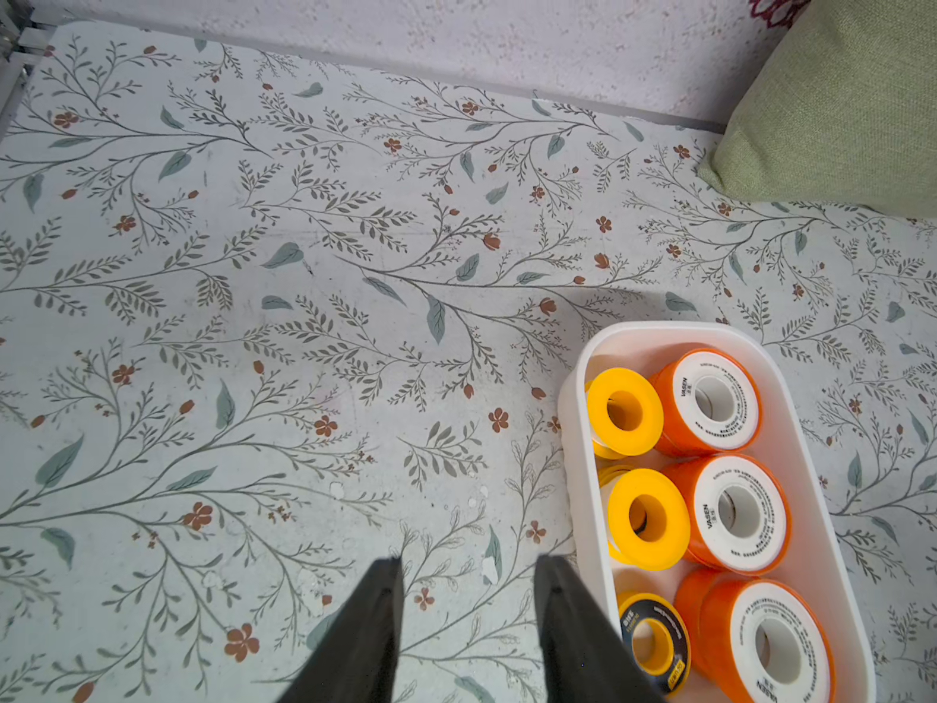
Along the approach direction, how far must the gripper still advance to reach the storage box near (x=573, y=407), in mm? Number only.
159
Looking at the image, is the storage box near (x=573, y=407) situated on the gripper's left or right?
right
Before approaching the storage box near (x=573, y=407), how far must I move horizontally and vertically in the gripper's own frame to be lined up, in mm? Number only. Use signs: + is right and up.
62, -62
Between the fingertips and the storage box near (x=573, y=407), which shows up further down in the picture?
the fingertips
